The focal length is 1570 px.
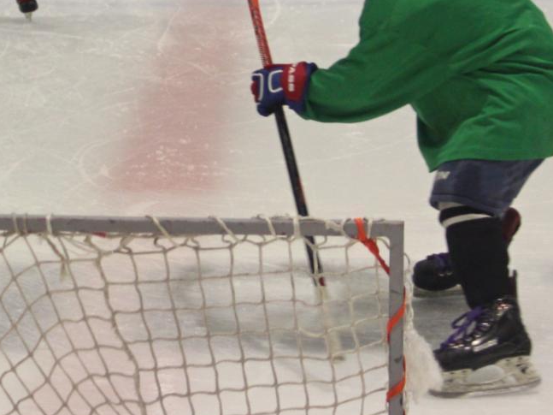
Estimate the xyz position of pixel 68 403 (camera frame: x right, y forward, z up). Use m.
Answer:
(-0.33, 2.51, -0.31)

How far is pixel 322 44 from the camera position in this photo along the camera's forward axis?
5226 mm

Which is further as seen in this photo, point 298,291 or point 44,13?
point 44,13

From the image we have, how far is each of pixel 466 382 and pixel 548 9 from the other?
11.1ft

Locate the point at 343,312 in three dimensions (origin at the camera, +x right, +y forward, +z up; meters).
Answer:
(0.12, 2.98, -0.20)

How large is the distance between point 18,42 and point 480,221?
2.99 metres

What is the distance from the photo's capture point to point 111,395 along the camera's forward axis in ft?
8.41

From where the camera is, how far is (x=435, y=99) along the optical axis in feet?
8.75

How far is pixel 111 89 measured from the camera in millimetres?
4638

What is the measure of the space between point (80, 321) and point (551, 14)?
3.31 meters

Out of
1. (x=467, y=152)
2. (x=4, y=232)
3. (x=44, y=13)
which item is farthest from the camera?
(x=44, y=13)

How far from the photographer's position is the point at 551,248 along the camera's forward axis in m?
3.31

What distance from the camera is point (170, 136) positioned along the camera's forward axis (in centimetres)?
413

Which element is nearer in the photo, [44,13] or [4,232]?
[4,232]

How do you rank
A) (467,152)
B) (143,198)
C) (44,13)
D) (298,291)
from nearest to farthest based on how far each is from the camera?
(467,152) → (298,291) → (143,198) → (44,13)

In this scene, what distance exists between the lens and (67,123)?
4254 mm

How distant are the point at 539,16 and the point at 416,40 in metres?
0.23

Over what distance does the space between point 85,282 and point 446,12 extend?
37.4 inches

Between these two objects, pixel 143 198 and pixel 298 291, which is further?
pixel 143 198

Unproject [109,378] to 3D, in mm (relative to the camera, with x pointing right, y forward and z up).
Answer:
(-258, 2434, -263)

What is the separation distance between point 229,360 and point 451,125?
589mm

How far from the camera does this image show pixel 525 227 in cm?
344

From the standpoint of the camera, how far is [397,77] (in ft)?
8.39
